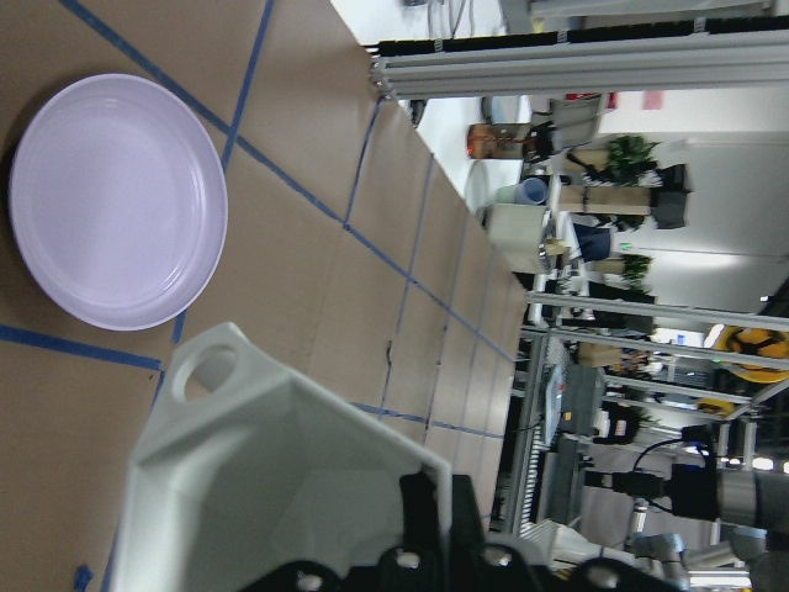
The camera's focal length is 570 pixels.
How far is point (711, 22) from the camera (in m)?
0.60
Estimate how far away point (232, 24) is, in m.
0.55
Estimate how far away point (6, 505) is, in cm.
40.4
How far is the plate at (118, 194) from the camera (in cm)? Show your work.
Real size ≈ 19.2 cm
Edges: (118, 74), (118, 329)
Apparent size = 329 − 74 = 255 px
Depth = focal length × real size ÷ apparent size = 570 × 19.2 ÷ 255 = 42.9 cm
